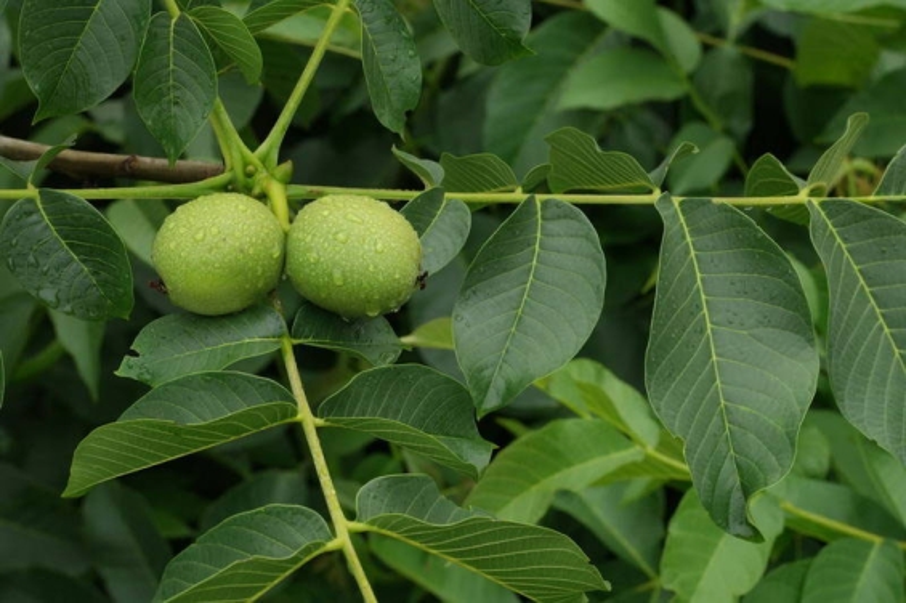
[request] Between the pair of green walnuts at (311, 254) and pixel (576, 305), what's the distance (cm)? A rough figure will do. Write numbers in words.
[reply] eight centimetres
[request] Please determine how far apart the green walnut at (353, 255) and pixel (534, 300) are. [cm] A rough figure will do. Write numbers in words.
[reply] six centimetres
[request] What's the camera depth reading for the green walnut at (353, 255) (cm)? A rough figure will do. Write numbers in words.
[reply] fifty-nine centimetres
[request] How far is the pair of green walnuts from where the picture was taken (cm)? A rough figure will do. Write numbers in words.
[reply] fifty-nine centimetres
[request] Find the distance between pixel (576, 305) and the camera. [cm] A rough figure will do. Write numbers in words.
[reply] fifty-nine centimetres
